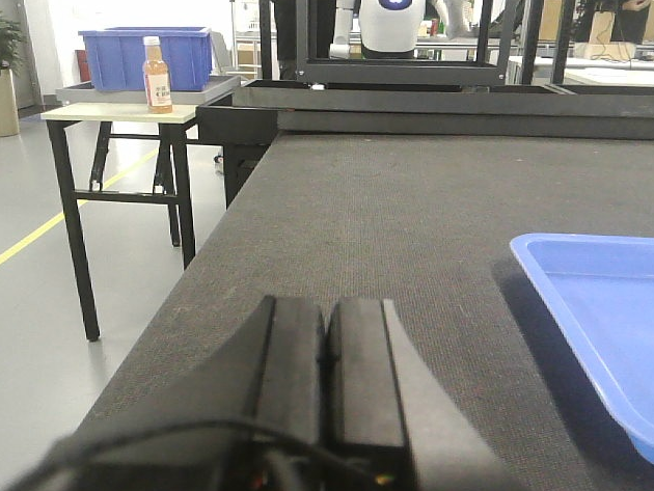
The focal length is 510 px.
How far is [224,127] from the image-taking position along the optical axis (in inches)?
46.70

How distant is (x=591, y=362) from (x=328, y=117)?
712 millimetres

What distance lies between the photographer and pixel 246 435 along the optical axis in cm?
6.9

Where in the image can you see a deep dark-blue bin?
(142,54)

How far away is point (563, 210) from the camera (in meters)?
0.63

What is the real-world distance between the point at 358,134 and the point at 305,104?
0.11m

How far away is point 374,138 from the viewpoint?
916 mm

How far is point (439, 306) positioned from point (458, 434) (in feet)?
1.14

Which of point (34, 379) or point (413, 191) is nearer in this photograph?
point (413, 191)

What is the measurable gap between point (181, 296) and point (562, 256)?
0.33m

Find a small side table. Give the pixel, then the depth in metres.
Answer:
[115, 113], 1.237 metres

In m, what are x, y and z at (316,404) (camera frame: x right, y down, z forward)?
(-0.002, 0.024, 0.080)

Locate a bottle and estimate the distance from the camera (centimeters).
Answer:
[157,75], 115.9 centimeters

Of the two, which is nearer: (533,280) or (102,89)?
(533,280)

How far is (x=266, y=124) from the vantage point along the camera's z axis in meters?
1.17

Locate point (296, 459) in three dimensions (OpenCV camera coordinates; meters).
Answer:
(-0.004, 0.029, 0.072)

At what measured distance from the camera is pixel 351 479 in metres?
0.07

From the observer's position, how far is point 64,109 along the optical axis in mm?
1364

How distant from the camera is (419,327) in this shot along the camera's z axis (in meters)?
0.40

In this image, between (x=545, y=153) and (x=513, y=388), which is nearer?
(x=513, y=388)
